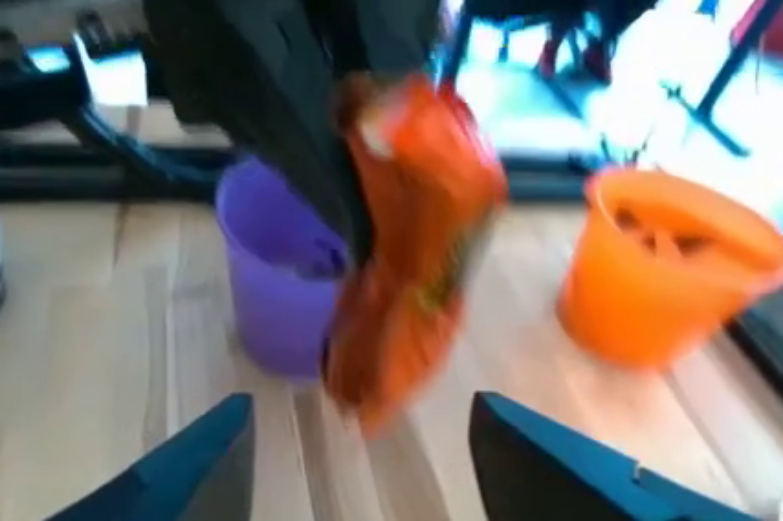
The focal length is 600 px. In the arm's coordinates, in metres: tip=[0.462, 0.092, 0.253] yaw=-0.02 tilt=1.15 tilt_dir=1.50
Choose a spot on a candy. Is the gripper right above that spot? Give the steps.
Candy: pixel (406, 243)
Where the gripper would land: below the image
Offset right in the image ~ 0.004 m
Offset up in the image ~ 0.029 m
Image right, in the arm's axes = (cos(yaw), sin(yaw)) = (cos(-0.02), sin(-0.02)) = (1.000, -0.020)
Image up, in the arm's axes = (-sin(yaw), cos(yaw)) = (0.020, 1.000)
Move = offset right * image right + offset up * image up = 0.004 * (1.000, -0.020) + 0.029 * (0.020, 1.000) = (0.005, 0.029) m
New position = tip + move = (0.462, 0.092) + (0.005, 0.029) = (0.467, 0.121) m
Length of the move = sqrt(0.005**2 + 0.029**2) = 0.029 m
Lined up (within 0.02 m)? 0.029 >= 0.02, so no
